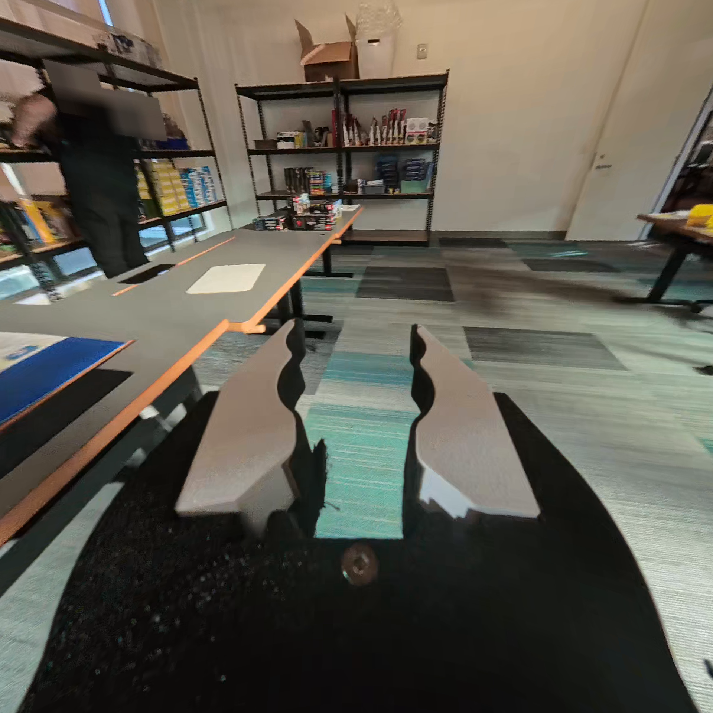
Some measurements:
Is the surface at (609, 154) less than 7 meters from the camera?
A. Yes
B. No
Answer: A.
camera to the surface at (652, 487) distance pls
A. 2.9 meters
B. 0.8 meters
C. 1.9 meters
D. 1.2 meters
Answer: D.
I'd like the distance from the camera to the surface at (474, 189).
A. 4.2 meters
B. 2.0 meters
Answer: A.
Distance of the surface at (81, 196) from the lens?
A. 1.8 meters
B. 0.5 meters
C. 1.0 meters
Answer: A.
